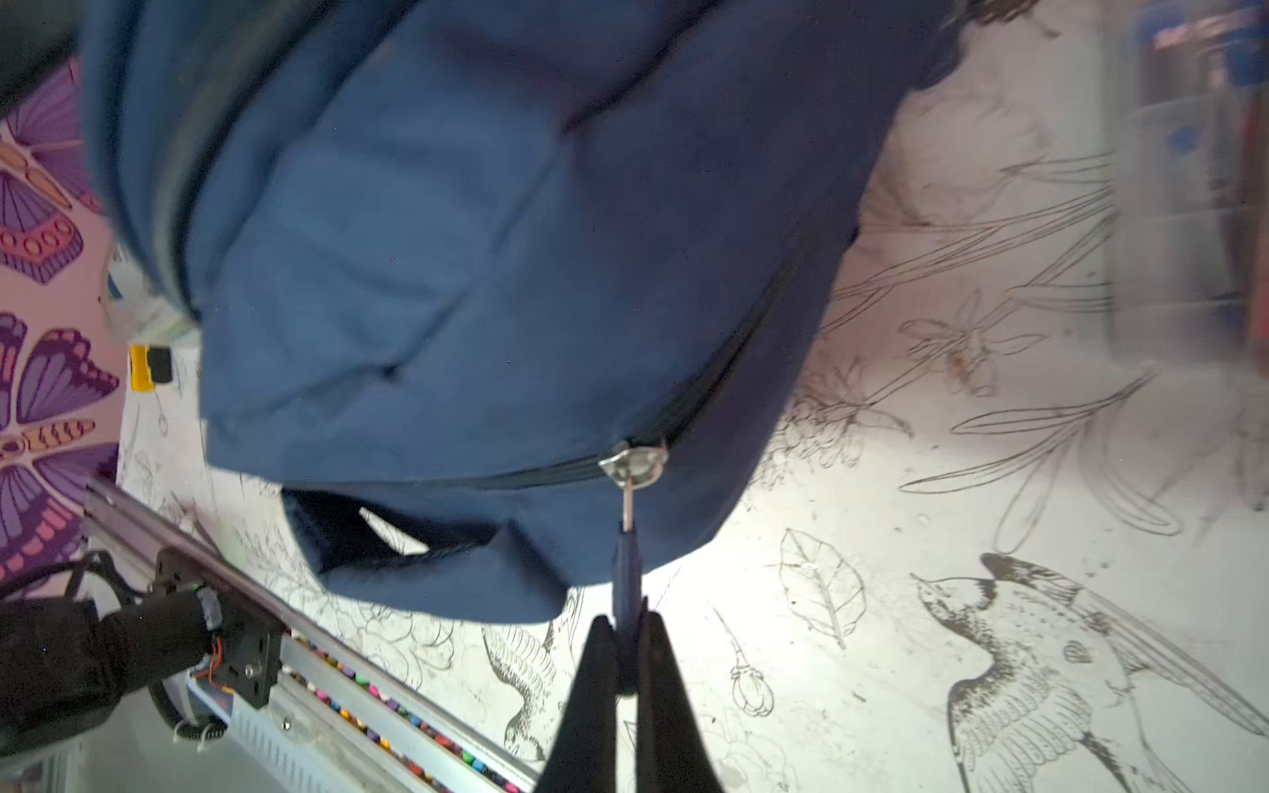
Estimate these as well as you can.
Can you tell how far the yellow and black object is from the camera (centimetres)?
~45.2 centimeters
